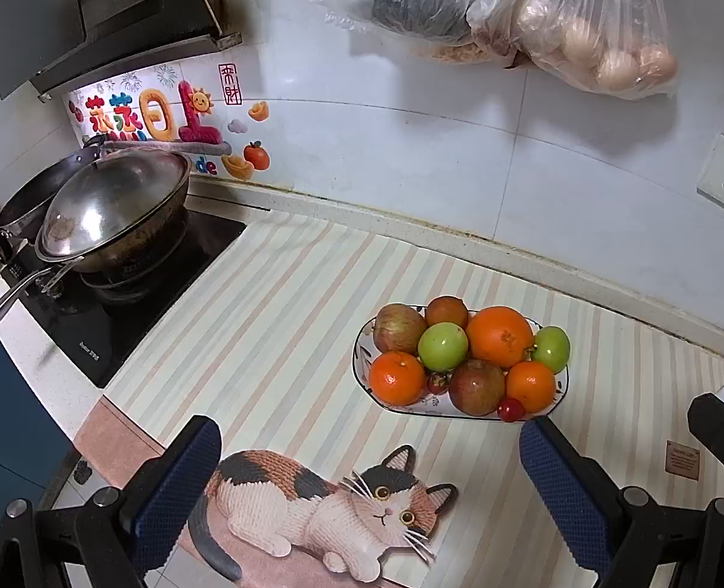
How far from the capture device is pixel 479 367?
1.271ft

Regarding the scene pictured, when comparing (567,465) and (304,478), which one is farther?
(304,478)

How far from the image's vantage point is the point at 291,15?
0.413 meters

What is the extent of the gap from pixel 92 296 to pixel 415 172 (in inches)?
24.83

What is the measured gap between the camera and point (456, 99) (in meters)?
0.425

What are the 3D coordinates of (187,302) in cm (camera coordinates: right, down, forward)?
(-28.7, 1.1, 56.0)

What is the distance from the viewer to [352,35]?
41.1 cm

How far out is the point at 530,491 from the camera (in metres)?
0.344

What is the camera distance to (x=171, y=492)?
2.92 inches

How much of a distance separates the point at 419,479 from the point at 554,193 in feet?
1.349

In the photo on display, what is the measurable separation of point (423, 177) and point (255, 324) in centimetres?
33.5

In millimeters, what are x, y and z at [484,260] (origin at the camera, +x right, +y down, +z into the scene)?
(200, -57, 579)

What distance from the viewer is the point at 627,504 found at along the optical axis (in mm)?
58

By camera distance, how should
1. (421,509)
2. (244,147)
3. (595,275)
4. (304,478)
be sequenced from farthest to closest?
(244,147), (595,275), (304,478), (421,509)

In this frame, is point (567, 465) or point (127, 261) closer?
point (567, 465)

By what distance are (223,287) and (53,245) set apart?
31.1 cm

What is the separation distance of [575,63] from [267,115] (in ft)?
1.596

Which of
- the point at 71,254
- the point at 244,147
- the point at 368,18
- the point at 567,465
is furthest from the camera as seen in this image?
the point at 244,147

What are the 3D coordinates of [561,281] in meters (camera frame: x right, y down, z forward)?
(0.320, -0.023, 0.532)

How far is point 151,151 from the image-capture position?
0.570 meters

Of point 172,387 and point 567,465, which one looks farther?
point 172,387

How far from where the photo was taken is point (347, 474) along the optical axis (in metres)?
0.376

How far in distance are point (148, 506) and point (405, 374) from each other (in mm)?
346
